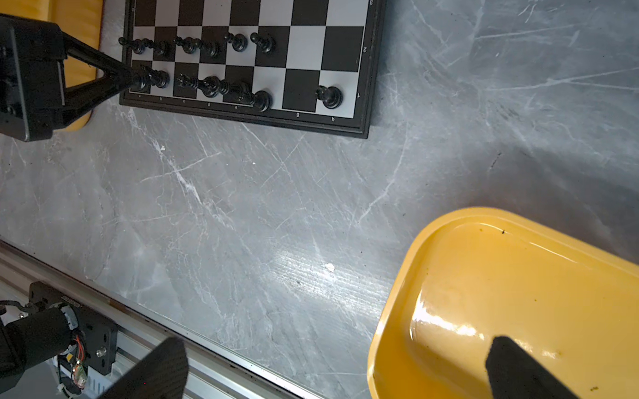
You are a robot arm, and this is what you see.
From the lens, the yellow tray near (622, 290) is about 8.1 inches away.
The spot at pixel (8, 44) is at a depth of 7.1 inches.
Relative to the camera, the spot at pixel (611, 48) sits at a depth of 7.8 inches.
